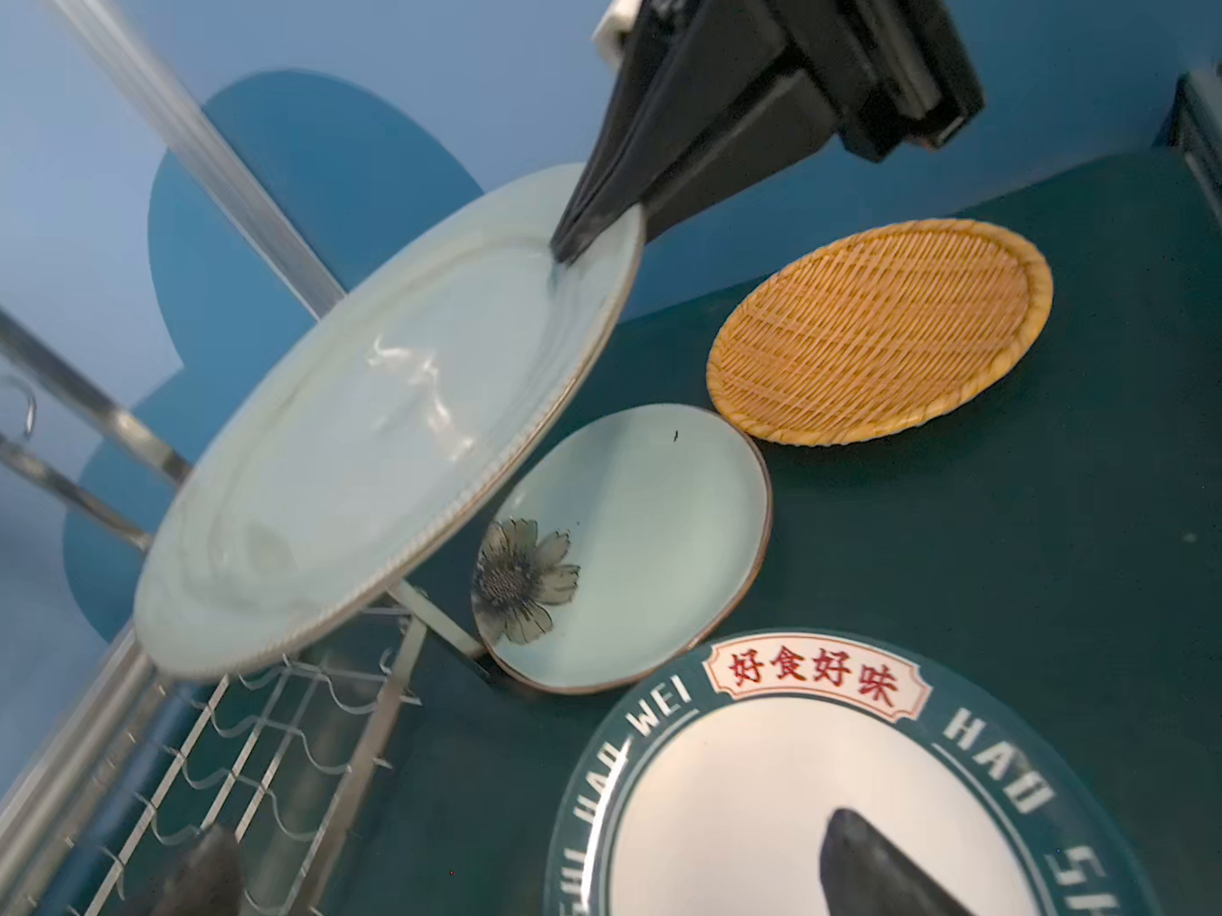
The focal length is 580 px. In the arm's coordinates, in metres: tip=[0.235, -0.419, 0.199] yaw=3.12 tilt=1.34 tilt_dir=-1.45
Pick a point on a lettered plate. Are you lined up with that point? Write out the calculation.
Lettered plate: at (725, 834)
Going straight down, the gripper lands: below the image
Error right in the image: about -0.009 m
Error up in the image: about 0.054 m
Image right, in the arm's axes = (cos(yaw), sin(yaw)) = (cos(3.12), sin(3.12)) = (-1.000, 0.022)
Image up, in the arm's axes = (-sin(yaw), cos(yaw)) = (-0.022, -1.000)
Move = error right * image right + error up * image up = -0.009 * (-1.000, 0.022) + 0.054 * (-0.022, -1.000) = (0.008, -0.054) m
Goal = tip + move = (0.235, -0.419) + (0.008, -0.054) = (0.243, -0.473) m
Distance to move = sqrt(0.008^2 + (-0.054)^2) = 0.055 m
Lined up (within 0.02 m)? 0.055 >= 0.02, so no
